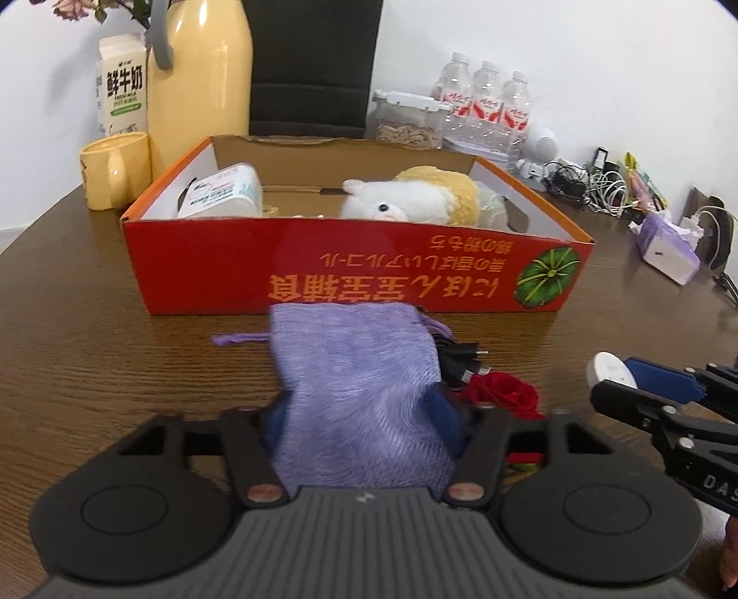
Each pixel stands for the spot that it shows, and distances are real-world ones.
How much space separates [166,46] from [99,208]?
8.19 inches

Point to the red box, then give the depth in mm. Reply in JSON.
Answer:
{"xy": [351, 272], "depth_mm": 204}

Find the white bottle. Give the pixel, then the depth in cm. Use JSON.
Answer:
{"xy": [222, 194], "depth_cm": 22.1}

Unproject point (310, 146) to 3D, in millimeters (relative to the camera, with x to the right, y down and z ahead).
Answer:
(-64, -184, 358)

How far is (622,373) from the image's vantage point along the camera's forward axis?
16.3 cm

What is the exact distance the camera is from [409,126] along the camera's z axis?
475 millimetres

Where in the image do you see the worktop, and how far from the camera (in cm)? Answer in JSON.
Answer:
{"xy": [116, 369], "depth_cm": 16.3}

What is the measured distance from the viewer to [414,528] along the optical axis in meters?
0.050

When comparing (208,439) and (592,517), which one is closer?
(592,517)

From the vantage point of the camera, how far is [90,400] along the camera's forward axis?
143 mm

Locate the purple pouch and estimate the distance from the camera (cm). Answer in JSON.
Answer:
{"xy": [355, 369], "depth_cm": 17.2}

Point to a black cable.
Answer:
(461, 364)

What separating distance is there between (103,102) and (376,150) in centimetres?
41.0

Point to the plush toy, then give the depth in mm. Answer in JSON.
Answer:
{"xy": [397, 203], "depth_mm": 244}

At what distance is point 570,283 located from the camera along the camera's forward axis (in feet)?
0.814

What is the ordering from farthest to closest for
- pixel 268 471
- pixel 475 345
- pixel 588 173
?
pixel 588 173
pixel 475 345
pixel 268 471

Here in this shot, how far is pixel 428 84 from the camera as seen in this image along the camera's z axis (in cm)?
54.3

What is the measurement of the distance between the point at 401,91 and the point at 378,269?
1.698ft

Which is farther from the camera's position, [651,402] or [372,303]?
[372,303]

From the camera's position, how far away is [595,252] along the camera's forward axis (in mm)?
412

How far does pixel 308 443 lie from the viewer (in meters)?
0.134

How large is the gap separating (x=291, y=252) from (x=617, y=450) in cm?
17.5

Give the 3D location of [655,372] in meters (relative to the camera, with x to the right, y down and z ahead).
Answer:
(0.207, 0.047, 0.179)
